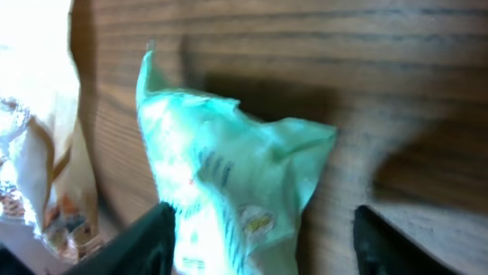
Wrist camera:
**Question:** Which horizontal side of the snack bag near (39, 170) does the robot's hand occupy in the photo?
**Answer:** Right.

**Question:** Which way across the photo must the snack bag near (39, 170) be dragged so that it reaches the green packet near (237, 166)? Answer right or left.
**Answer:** Right.

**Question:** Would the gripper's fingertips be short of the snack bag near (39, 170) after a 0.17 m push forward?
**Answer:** Nope.

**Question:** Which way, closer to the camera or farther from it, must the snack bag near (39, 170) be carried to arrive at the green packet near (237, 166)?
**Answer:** Closer.

